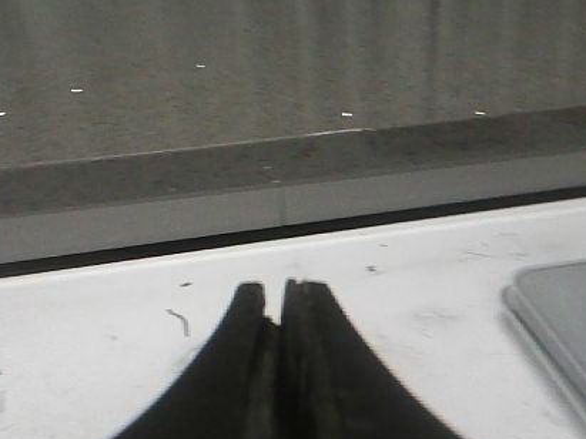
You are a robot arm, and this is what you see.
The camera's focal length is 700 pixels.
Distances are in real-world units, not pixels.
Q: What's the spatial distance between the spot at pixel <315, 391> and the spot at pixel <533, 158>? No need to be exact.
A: 58 centimeters.
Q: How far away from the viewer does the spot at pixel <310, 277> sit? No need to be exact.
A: 55 centimeters.
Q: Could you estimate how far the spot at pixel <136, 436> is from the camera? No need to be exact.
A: 7 centimeters.
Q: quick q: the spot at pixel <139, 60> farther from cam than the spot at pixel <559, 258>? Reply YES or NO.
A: YES.
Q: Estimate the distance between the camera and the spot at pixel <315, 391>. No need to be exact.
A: 8 centimeters.
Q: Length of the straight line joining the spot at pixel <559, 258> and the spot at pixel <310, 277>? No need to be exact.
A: 20 centimeters.
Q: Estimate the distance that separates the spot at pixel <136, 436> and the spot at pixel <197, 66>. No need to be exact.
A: 66 centimeters.
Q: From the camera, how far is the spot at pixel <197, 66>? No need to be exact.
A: 70 centimeters.
